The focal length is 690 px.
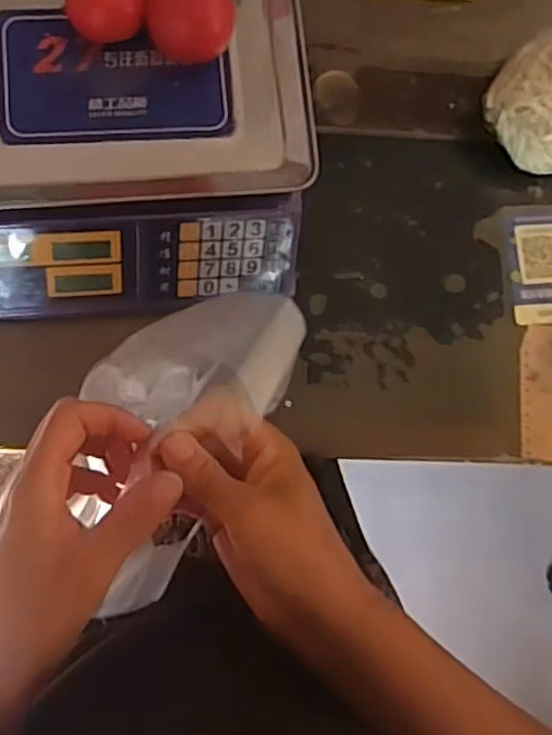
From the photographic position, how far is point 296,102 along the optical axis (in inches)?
23.01

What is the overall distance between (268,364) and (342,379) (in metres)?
0.37

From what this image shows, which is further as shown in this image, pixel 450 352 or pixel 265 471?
pixel 450 352

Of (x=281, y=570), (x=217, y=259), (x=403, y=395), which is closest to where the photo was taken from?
(x=281, y=570)

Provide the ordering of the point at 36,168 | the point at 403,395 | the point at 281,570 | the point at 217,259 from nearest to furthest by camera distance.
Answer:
the point at 281,570
the point at 36,168
the point at 217,259
the point at 403,395

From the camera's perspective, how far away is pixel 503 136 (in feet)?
2.45

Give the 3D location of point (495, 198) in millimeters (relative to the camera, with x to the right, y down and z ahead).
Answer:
(224, -184, 774)

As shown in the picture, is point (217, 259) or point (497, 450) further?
point (497, 450)

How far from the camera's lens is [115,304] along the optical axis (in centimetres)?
63.2

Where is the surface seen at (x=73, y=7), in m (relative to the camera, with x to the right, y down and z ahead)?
(-0.168, -0.301, 0.528)

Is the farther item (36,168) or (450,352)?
(450,352)

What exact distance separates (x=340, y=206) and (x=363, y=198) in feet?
0.10

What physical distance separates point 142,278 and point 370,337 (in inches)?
9.77

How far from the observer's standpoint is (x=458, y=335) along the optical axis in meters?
0.75

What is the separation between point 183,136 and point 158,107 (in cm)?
3.4

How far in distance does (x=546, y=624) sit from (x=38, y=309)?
4.406 feet

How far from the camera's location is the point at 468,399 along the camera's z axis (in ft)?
2.48

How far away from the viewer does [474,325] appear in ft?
2.48

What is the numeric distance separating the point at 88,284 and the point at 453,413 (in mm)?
394

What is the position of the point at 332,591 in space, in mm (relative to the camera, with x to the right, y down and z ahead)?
(22, 100, 331)

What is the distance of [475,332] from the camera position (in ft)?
2.48

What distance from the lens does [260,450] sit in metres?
0.34

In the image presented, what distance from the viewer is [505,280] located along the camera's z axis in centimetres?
77.1
